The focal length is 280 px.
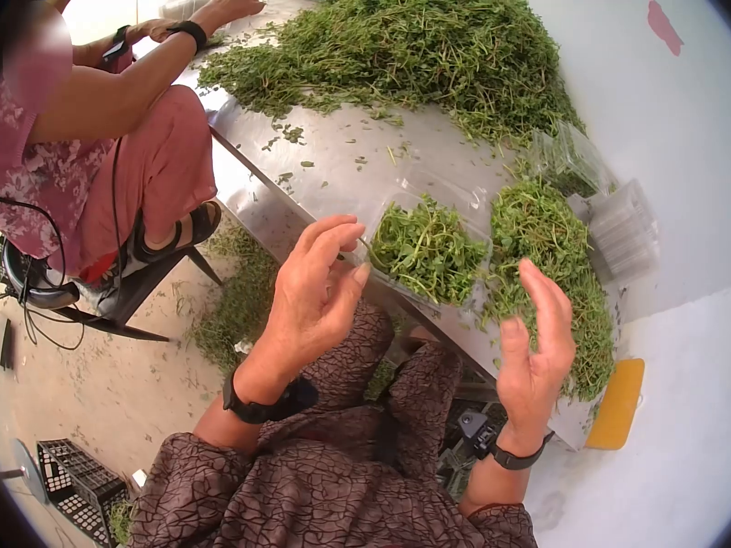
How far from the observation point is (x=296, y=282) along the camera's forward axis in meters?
0.202

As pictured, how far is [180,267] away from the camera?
92.9 centimetres

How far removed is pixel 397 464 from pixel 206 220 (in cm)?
64.1

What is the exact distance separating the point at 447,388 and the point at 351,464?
24.3 cm

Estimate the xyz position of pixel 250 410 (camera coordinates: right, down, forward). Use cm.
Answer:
(-10.6, 12.3, 21.9)

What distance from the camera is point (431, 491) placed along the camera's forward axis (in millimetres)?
259

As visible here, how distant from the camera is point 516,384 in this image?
18.3 cm

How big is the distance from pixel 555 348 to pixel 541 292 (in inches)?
1.81

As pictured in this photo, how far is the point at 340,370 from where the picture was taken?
42.8cm

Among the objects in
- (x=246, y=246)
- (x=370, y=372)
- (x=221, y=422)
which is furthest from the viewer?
(x=246, y=246)

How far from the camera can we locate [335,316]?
8.43 inches

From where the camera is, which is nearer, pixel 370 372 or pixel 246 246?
pixel 370 372

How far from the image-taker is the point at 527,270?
20.7 cm

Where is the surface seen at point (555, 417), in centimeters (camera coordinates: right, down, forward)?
(27.4, 21.0, 29.9)

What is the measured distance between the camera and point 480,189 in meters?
0.372

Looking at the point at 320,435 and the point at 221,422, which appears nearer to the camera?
the point at 221,422

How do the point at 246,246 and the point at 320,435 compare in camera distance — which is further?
the point at 246,246

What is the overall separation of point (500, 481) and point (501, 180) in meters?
0.434

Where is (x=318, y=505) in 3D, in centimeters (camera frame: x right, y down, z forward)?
(-4.5, 20.9, 18.7)

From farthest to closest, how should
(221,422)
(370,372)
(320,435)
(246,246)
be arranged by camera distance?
(246,246)
(370,372)
(320,435)
(221,422)

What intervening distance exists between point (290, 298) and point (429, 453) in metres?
0.377

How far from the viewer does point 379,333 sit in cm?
47.0

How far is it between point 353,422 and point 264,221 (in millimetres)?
736
